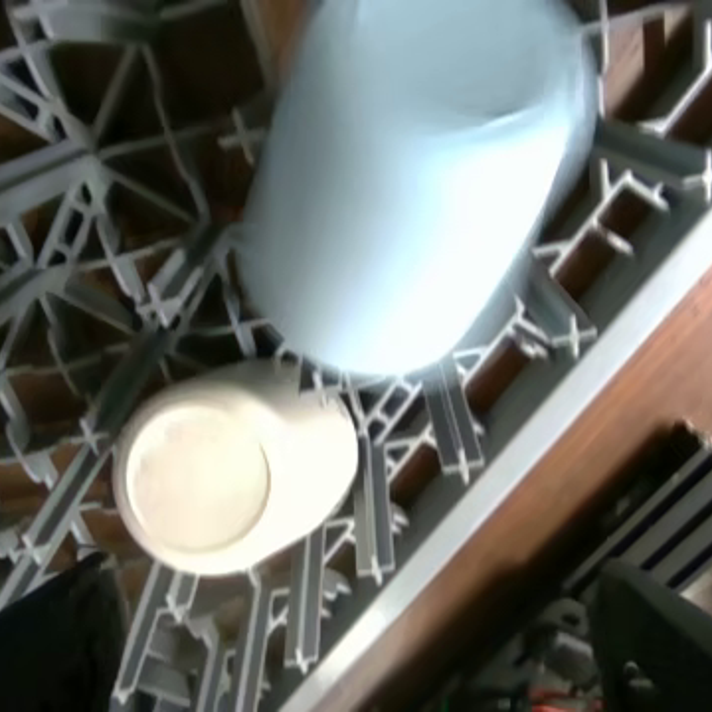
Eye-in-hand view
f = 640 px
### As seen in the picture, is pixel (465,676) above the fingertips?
no

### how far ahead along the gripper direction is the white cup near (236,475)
8.6 centimetres

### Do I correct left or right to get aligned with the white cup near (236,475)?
left

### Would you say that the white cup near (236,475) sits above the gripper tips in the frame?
yes

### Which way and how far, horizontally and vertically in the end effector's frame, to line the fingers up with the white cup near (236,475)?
left 3.3 centimetres, then down 4.0 centimetres

